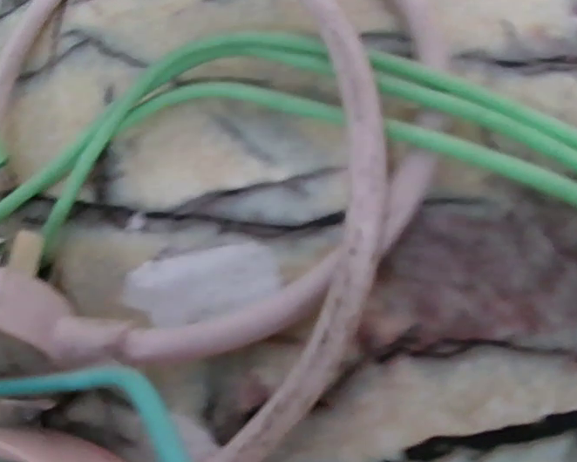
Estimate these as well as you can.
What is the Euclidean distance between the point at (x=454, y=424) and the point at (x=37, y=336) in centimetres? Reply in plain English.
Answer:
distance from the point at (x=454, y=424) to the point at (x=37, y=336) is roughly 8.3 cm
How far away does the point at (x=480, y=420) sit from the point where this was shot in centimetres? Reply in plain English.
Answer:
The range from the camera to the point at (x=480, y=420) is 10.0 cm.
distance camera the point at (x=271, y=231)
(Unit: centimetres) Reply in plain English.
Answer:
The point at (x=271, y=231) has a depth from the camera of 12.1 cm.
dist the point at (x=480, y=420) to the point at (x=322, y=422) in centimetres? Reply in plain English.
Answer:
From the point at (x=480, y=420) to the point at (x=322, y=422) it is 3.1 cm.
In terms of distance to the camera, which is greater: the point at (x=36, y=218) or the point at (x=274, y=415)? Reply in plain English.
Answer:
Depth comparison of the point at (x=36, y=218) and the point at (x=274, y=415): the farther is the point at (x=36, y=218).
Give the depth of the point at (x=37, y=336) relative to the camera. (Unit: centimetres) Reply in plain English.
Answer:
The estimated depth of the point at (x=37, y=336) from the camera is 10.6 cm.
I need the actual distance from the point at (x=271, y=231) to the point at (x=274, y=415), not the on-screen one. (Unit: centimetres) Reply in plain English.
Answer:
Going straight from the point at (x=271, y=231) to the point at (x=274, y=415) covers 3.7 cm.
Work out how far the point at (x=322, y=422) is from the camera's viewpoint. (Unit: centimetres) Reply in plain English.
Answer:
The depth of the point at (x=322, y=422) is 10.9 cm.
